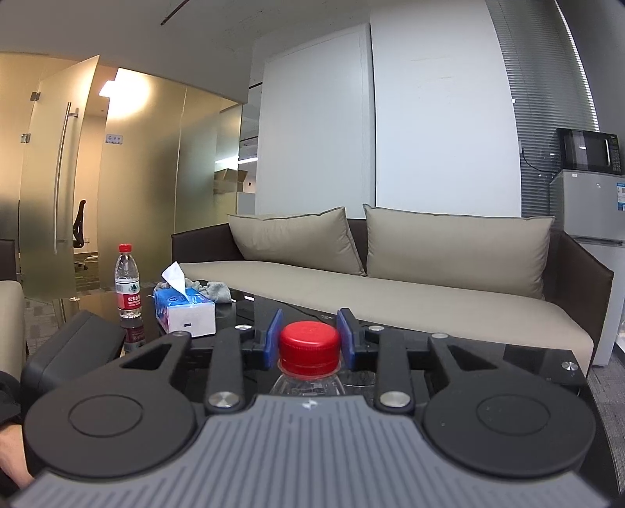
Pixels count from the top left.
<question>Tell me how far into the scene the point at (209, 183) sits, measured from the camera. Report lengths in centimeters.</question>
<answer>I'd say 370.2 cm.</answer>
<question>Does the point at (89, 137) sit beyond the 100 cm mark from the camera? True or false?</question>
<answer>true</answer>
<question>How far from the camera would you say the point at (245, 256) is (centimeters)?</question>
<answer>Close to 211.2 cm.</answer>
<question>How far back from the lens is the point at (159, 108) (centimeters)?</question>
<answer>About 286.9 cm from the camera.</answer>
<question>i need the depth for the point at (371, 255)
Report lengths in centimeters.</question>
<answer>About 162.4 cm from the camera.</answer>
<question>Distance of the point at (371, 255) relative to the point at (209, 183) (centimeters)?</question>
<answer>Roughly 285.7 cm in a straight line.</answer>
